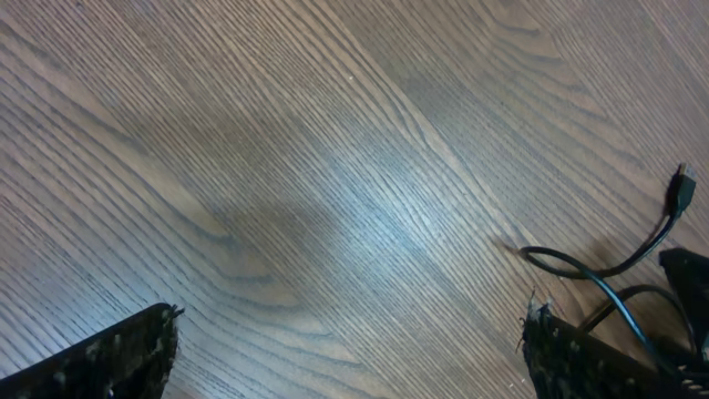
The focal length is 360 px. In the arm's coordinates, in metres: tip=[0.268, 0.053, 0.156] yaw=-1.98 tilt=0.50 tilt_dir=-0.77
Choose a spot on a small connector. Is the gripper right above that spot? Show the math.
Small connector: pixel (680, 190)
Going straight down, the gripper lands at: (310, 250)
Error right in the picture ≈ 0.317 m
Error up in the picture ≈ 0.047 m
Picture right, in the arm's axes = (cos(yaw), sin(yaw)) = (cos(-1.98), sin(-1.98)) = (-0.398, -0.917)
Picture up, in the arm's axes = (-sin(yaw), cos(yaw)) = (0.917, -0.398)
Move = error right × picture right + error up × picture up = 0.317 × (-0.398, -0.917) + 0.047 × (0.917, -0.398) = (-0.083, -0.309) m
Target = tip + move = (0.268, 0.053) + (-0.083, -0.309) = (0.185, -0.256) m
Distance to move = √((-0.083)² + (-0.309)²) = 0.320 m
Lined up (within 0.02 m)? 0.320 ≥ 0.02, so no
